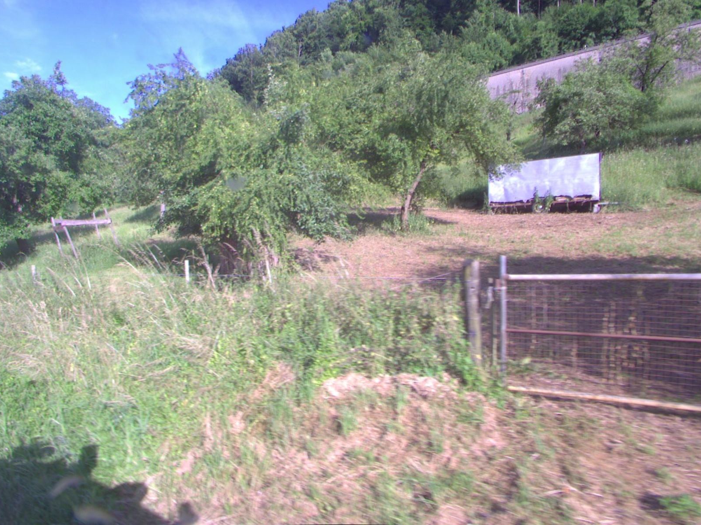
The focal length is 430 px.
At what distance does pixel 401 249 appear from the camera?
15189 mm

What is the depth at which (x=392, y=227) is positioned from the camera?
18188 mm

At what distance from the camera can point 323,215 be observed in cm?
1068

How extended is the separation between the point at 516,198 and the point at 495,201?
984 mm

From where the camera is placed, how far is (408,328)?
4868 mm

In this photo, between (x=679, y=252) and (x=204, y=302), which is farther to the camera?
(x=679, y=252)

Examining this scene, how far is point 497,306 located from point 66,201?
65.1ft

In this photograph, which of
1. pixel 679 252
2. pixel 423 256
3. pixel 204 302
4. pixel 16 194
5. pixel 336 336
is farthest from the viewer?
pixel 16 194

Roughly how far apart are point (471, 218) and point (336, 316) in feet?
56.9

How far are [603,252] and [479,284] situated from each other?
4774 millimetres

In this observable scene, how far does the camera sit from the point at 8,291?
8528 mm

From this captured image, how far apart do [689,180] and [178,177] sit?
75.3 ft

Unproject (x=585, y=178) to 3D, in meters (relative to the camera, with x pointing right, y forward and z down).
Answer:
(10.60, 19.72, -3.64)

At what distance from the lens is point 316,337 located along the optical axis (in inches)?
204

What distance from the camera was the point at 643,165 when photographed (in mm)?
24171

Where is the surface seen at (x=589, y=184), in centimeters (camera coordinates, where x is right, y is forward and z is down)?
(1073, 1964, -337)

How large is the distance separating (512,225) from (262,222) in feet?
42.6

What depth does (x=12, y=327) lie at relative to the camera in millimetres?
6960

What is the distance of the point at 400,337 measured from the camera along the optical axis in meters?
4.87

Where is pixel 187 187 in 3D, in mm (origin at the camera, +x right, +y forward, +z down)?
(-4057, 10623, -1794)

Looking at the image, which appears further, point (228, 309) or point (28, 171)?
point (28, 171)

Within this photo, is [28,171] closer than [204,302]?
No

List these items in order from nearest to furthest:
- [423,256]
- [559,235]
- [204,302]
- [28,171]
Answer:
[204,302]
[423,256]
[559,235]
[28,171]
